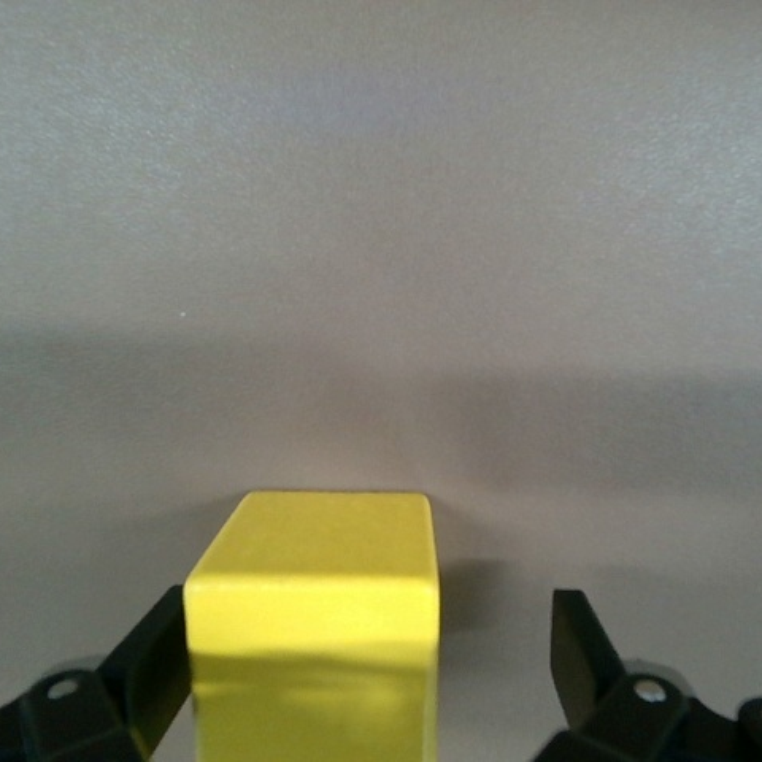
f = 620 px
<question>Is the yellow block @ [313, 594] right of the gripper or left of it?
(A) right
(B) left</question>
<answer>B</answer>
